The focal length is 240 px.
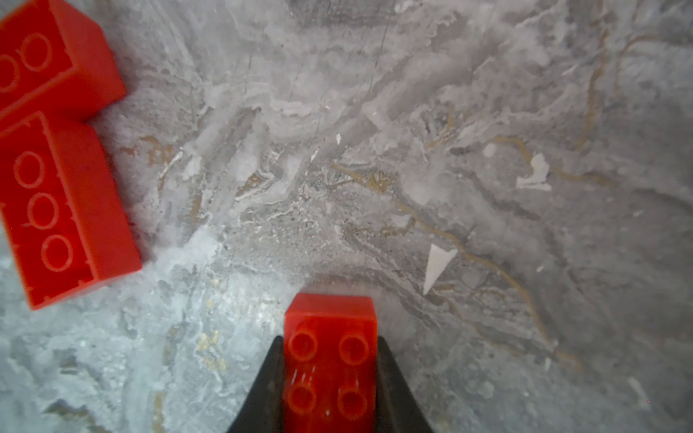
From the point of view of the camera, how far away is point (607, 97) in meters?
0.09

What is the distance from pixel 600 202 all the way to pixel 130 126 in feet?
0.64

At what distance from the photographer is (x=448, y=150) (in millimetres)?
95

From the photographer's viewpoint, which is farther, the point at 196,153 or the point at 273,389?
the point at 196,153

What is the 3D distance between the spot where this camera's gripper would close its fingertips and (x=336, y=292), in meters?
0.02

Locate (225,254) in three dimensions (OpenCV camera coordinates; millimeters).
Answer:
(-46, 17, 106)

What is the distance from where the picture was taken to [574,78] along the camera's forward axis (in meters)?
0.09

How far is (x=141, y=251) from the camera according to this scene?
0.11m

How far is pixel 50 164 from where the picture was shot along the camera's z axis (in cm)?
9.3

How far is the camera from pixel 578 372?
9.0 cm

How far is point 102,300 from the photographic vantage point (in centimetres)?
11.4

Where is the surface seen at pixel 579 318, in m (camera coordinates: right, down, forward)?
(0.093, 0.037, 0.090)

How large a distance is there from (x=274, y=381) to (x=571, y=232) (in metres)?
0.11

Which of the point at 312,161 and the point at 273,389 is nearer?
the point at 273,389

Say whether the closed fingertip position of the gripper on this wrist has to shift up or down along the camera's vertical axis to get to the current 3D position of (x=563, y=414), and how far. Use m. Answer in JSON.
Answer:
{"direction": "down", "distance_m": 0.021}

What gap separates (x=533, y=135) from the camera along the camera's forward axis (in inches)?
3.59

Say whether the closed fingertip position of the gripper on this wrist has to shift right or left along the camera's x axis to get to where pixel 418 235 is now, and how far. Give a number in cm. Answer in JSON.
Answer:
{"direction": "right", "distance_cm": 3.6}

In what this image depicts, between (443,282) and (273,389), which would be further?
(443,282)

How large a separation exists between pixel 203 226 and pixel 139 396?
8.1 cm

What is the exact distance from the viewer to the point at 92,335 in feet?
0.38

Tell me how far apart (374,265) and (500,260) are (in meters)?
0.05

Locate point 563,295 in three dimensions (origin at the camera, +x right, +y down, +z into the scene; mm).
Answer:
(88, 29, 91)

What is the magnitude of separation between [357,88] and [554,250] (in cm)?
9.6

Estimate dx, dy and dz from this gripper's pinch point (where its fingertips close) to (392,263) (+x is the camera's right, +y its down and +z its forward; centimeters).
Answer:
(2.6, -3.1, 0.3)
